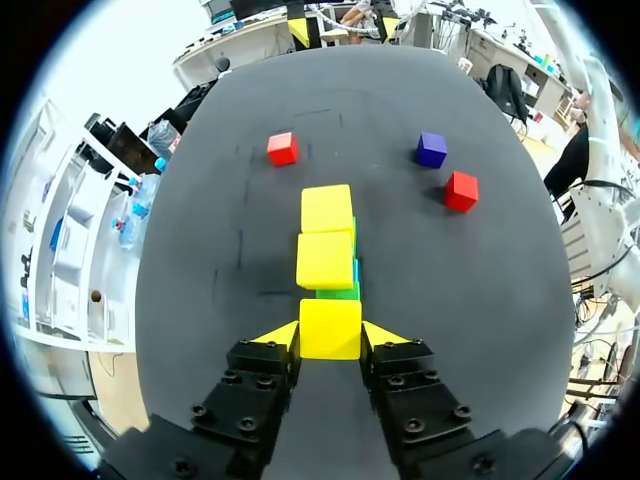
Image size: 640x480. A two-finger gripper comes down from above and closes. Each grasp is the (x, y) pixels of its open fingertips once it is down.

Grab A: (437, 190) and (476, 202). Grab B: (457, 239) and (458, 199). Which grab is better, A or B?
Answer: A

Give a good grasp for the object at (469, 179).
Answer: [[435, 189], [478, 203]]

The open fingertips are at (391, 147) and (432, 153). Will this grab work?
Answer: No

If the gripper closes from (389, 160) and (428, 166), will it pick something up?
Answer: No

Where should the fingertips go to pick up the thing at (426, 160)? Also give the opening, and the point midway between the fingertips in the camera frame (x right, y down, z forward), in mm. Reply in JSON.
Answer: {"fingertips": [[408, 152], [448, 158]], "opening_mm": 54, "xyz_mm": [125, -113, 227]}

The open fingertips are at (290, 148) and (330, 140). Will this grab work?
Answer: No

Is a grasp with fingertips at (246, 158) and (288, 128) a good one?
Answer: No

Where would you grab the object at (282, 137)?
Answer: [[266, 157], [304, 151]]

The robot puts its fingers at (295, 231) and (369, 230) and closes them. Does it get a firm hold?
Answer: Yes

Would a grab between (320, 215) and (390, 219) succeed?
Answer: No

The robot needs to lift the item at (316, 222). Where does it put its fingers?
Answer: [[295, 249], [368, 247]]

